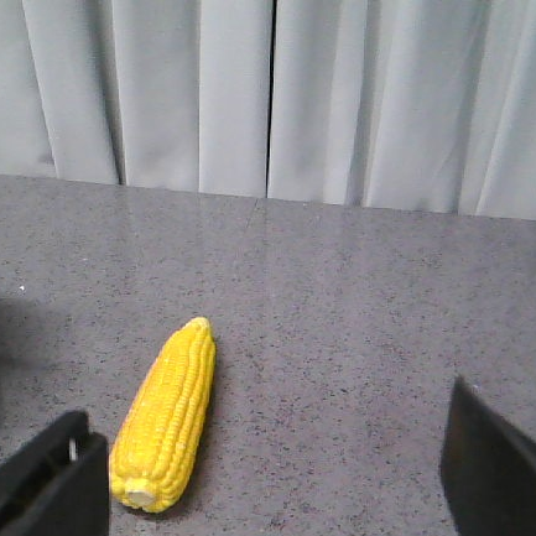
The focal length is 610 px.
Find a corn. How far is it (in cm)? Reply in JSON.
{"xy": [152, 457], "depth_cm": 36.3}
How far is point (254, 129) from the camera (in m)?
0.755
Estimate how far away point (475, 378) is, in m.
0.502
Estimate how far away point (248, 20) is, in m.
0.689
